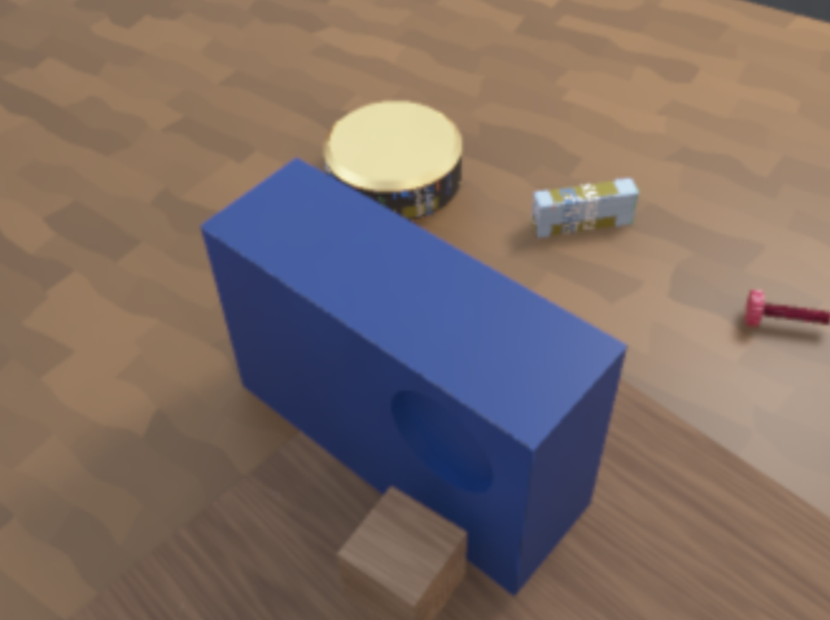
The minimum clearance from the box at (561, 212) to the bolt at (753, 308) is 3 inches.
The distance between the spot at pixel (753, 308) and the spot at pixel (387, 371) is 9 inches.
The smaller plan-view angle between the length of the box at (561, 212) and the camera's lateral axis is 10°.
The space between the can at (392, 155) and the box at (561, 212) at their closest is 2 inches.
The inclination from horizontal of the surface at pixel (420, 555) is 0°.
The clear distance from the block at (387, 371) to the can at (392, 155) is 3 inches.
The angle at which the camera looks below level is 49°.
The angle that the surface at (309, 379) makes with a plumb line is 0°.
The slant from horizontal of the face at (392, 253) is 0°.
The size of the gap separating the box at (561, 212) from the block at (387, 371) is 5 inches.
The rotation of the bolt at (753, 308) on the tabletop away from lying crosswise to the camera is 12°.
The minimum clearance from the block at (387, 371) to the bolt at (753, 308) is 5 inches.
